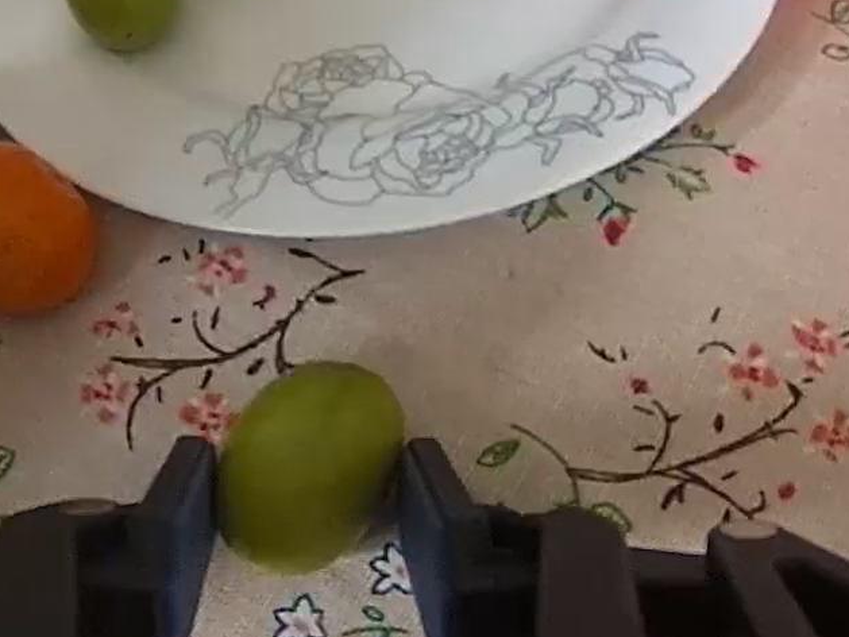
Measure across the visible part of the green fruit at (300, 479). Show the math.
Physical size: about 3.1 cm
Edge pixels: (269, 570), (342, 362)
Apparent size = sqrt((342 - 269)^2 + (570 - 362)^2) = 220 px
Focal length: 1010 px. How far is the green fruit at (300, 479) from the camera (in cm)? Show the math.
Depth = focal length * physical size / apparent size = 1010 * 3.1 / 220 = 14.2 cm
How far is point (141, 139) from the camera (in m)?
0.203
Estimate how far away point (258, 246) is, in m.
0.194
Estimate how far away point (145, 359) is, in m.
0.186
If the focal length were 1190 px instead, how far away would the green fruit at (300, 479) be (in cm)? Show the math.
Depth = focal length * physical size / apparent size = 1190 * 3.1 / 220 = 16.8 cm
